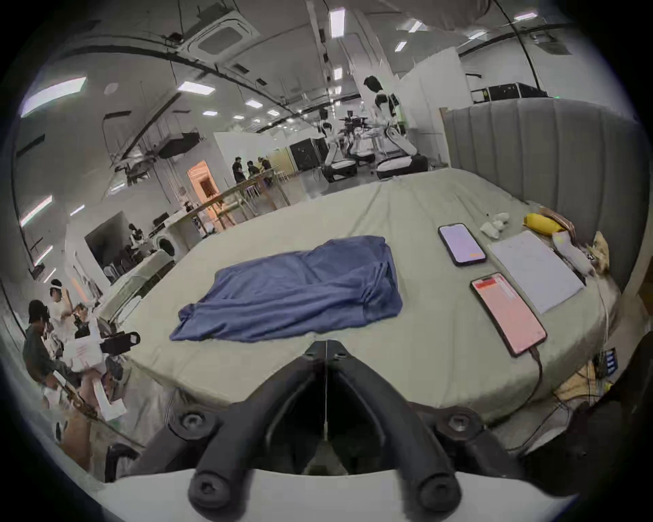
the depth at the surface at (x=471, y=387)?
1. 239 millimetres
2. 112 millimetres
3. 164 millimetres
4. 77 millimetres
3.
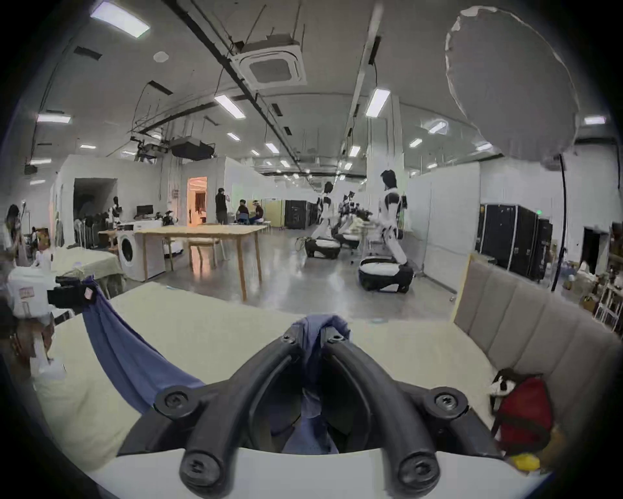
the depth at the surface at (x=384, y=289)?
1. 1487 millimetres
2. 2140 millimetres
2.
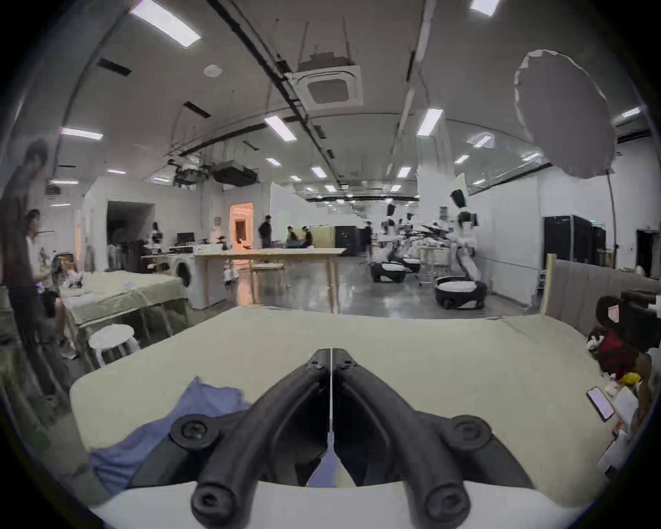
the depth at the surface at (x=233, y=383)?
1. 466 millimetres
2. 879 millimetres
1.
